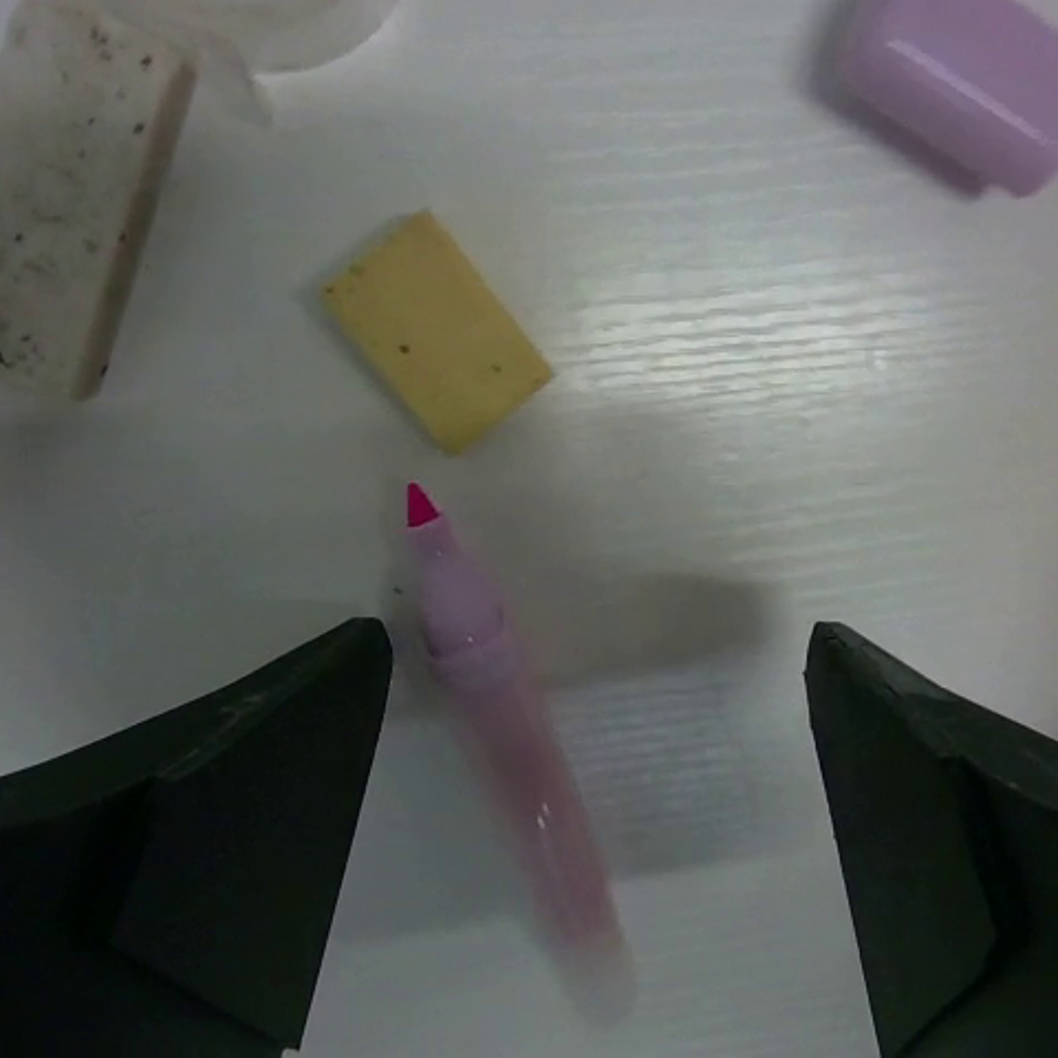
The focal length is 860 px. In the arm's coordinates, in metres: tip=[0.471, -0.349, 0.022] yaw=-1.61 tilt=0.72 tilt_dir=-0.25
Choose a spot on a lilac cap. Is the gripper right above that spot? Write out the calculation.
Lilac cap: pixel (981, 78)
Where the gripper would land: (585, 618)
Offset right in the image: about 0.061 m
Offset up in the image: about 0.088 m
Image right, in the arm's axes = (cos(yaw), sin(yaw)) = (cos(-1.61), sin(-1.61)) = (-0.039, -0.999)
Image up, in the arm's axes = (-sin(yaw), cos(yaw)) = (0.999, -0.039)
Move = offset right * image right + offset up * image up = 0.061 * (-0.039, -0.999) + 0.088 * (0.999, -0.039) = (0.086, -0.064) m
Goal = tip + move = (0.471, -0.349) + (0.086, -0.064) = (0.557, -0.413) m
Length of the move = sqrt(0.086^2 + (-0.064)^2) = 0.107 m
Lined up (within 0.02 m)? 0.107 >= 0.02, so no
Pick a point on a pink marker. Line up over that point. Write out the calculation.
Pink marker: pixel (501, 715)
Where the gripper would land: (585, 618)
Offset right in the image: about -0.016 m
Offset up in the image: about -0.017 m
Image right, in the arm's axes = (cos(yaw), sin(yaw)) = (cos(-1.61), sin(-1.61)) = (-0.039, -0.999)
Image up, in the arm's axes = (-sin(yaw), cos(yaw)) = (0.999, -0.039)
Move = offset right * image right + offset up * image up = -0.016 * (-0.039, -0.999) + (-0.017) * (0.999, -0.039) = (-0.016, 0.017) m
Goal = tip + move = (0.471, -0.349) + (-0.016, 0.017) = (0.455, -0.332) m
Length of the move = sqrt((-0.016)^2 + 0.017^2) = 0.023 m
Lined up before moving (within 0.02 m)? 0.023 >= 0.02, so no
